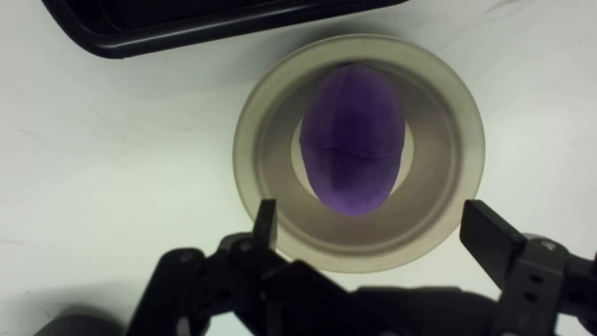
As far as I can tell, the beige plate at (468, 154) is 218 mm from the camera.
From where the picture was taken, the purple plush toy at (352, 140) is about 180 mm away.
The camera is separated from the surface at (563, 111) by 234 mm.
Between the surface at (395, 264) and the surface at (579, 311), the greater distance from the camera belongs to the surface at (395, 264).
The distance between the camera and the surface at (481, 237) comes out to 141 mm.
